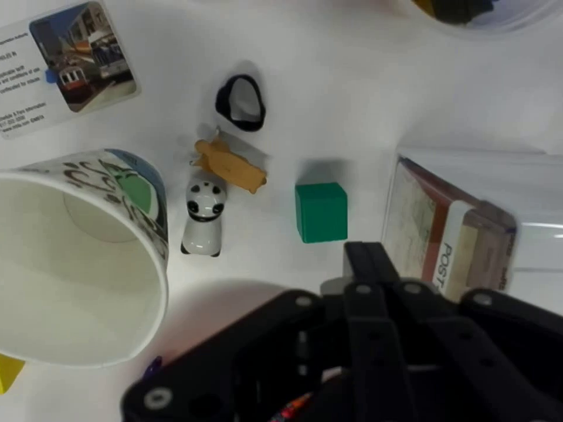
- est. distance the green block at <321, 211> to the surface at <143, 236>: 0.126 m.
- nearer of the surface at <107, 391> and the green block at <321, 211>: The green block at <321, 211>.
- the surface at <295, 200> depth estimate: 0.294 m.
- sensor-to-surface at <451, 278> distance: 0.197 m.
- the surface at <21, 78> z distance from camera: 0.249 m.
- measured depth of the surface at <524, 400>: 0.074 m.
- the surface at <396, 189> depth estimate: 0.285 m.
- the surface at <143, 236> camera distance: 0.172 m.
